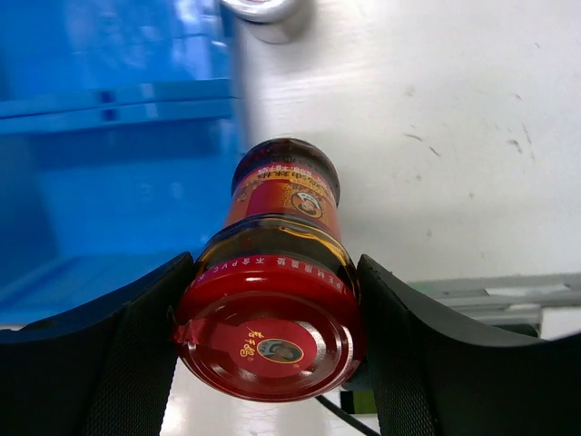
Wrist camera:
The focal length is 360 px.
Does a 0.09 m opening suffice to grasp the red lid across its width?
[A] No [B] Yes
B
